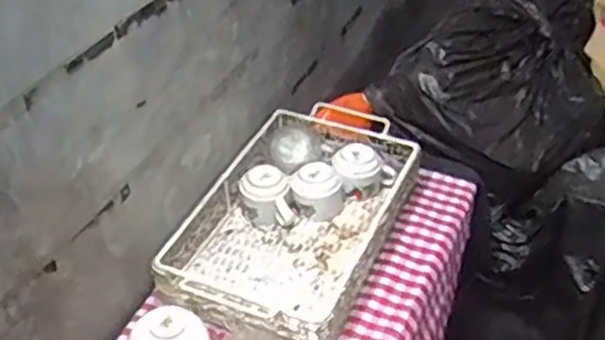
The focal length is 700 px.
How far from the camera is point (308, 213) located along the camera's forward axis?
3.638 feet

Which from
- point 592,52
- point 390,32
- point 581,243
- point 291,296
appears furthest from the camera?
point 390,32

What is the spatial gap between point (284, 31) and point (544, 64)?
47.0 centimetres

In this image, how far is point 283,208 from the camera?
1.09 meters

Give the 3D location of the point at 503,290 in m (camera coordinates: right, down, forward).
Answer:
(0.376, 0.226, 1.325)

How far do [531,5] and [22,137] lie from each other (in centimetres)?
98.3

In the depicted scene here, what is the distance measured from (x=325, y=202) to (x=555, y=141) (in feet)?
1.42

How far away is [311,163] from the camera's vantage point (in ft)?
3.65

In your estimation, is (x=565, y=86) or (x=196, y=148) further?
(x=565, y=86)

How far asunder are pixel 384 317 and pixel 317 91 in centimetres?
58.0

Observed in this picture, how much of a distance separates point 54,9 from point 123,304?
0.42m

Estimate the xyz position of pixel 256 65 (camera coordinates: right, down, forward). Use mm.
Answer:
(-76, -172, 1161)

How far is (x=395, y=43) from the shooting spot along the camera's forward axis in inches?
63.79

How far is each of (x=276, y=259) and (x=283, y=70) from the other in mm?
365

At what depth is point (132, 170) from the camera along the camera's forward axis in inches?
34.83

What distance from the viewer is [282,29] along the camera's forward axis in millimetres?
1207

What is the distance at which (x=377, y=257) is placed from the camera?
1.05 meters

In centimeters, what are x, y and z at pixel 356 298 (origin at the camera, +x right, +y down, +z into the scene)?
(7.7, 18.3, 99.3)

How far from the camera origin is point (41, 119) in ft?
2.32

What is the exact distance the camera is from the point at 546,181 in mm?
1213

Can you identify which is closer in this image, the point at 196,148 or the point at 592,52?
the point at 196,148

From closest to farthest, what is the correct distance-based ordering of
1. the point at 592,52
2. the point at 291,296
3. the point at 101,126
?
1. the point at 101,126
2. the point at 291,296
3. the point at 592,52

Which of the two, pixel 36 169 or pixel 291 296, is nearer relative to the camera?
pixel 36 169
